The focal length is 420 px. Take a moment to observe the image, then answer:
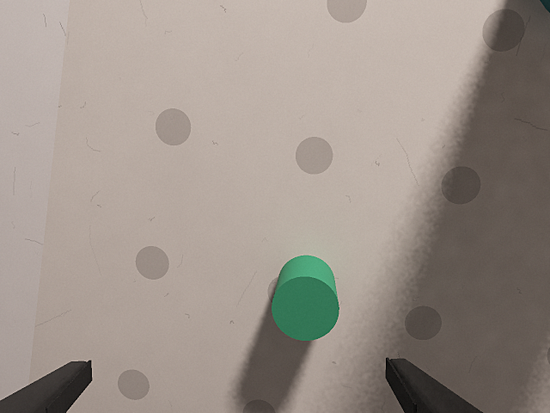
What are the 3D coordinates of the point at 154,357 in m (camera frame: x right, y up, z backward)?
(-0.051, -0.064, -0.177)

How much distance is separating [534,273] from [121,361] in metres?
0.171

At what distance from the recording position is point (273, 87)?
0.156 m

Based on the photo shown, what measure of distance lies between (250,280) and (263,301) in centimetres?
1.0

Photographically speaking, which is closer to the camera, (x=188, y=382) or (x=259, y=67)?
(x=259, y=67)

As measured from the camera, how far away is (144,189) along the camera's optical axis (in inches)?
6.54

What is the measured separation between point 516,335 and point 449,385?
33mm

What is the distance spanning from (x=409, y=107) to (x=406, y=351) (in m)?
0.096

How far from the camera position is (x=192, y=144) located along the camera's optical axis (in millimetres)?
162

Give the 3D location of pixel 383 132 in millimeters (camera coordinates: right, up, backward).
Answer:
(40, 27, -155)

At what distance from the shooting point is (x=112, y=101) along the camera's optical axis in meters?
0.162

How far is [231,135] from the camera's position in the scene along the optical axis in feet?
0.525

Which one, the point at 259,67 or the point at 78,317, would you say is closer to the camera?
the point at 259,67

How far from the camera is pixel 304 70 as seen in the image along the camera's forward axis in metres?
0.154

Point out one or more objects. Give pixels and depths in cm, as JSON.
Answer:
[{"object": "cap", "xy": [305, 298], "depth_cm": 13.9}]

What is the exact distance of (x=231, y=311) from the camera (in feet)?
0.560

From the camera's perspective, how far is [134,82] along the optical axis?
160 mm
